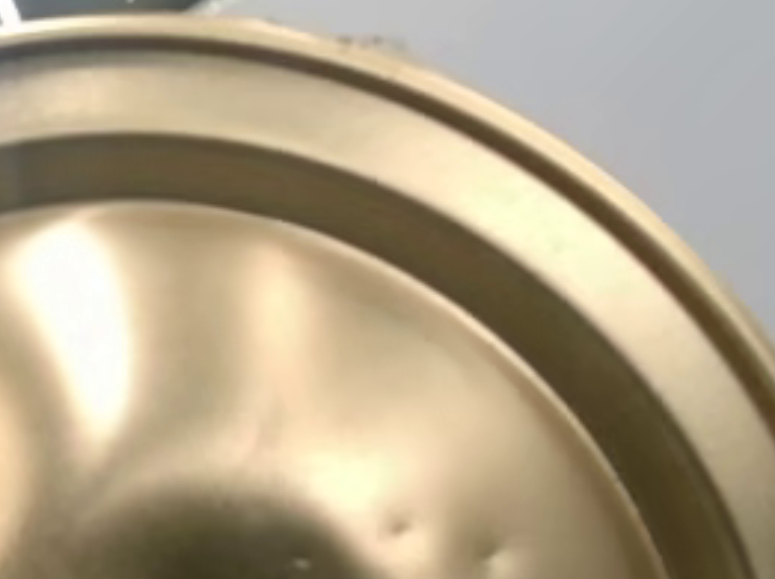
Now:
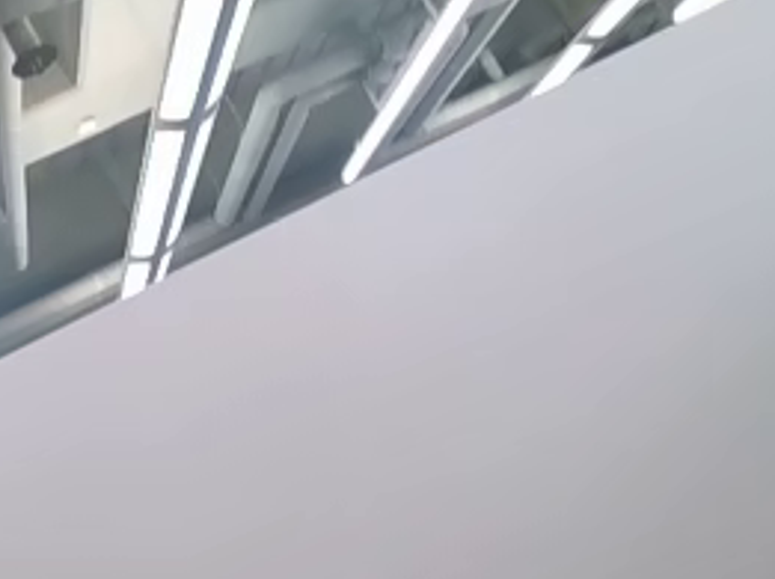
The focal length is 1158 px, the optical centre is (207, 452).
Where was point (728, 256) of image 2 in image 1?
out of view
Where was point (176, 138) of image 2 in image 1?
out of view
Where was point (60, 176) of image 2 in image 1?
out of view
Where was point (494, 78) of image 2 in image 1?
out of view
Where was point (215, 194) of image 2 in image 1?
out of view
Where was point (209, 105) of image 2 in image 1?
out of view
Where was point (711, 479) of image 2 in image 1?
out of view
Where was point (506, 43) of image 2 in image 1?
out of view
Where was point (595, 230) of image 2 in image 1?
out of view
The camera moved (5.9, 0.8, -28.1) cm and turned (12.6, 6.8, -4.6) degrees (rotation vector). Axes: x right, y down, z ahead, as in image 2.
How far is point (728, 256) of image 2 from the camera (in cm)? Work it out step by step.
Same point in image 1: out of view, so can't triangulate
Depth by eye ≈ 76.0 cm
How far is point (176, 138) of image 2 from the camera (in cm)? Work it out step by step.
Same point in image 1: out of view, so can't triangulate
Depth by eye ≈ 333.8 cm
